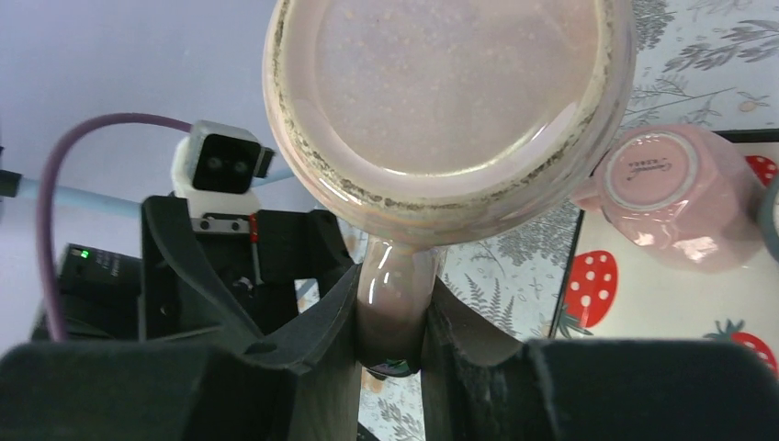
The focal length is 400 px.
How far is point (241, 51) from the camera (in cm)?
70.3
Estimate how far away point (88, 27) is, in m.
0.569
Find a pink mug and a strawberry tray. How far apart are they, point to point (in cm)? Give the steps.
Pink mug: pixel (674, 188), depth ≈ 21.2 cm
Strawberry tray: pixel (628, 298), depth ≈ 31.7 cm
Gap across the image ≈ 8.7 cm
Depth gap = 31.7 − 21.2 = 10.5 cm
Distance = √(gap across the image² + depth gap²) = √(8.7² + 10.5²) = 13.6 cm
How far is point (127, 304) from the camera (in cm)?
26.0
